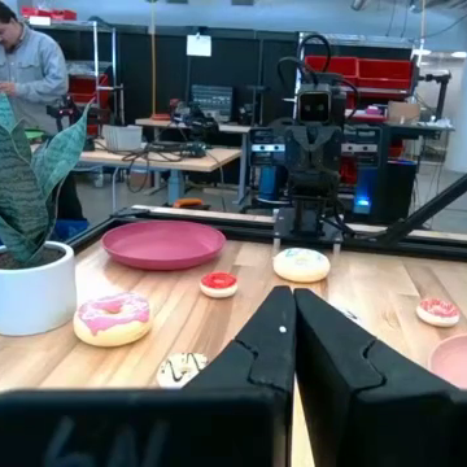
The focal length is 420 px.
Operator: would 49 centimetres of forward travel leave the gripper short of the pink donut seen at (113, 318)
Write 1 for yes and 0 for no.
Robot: 0
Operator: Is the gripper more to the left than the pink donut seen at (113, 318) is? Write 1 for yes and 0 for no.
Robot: 0
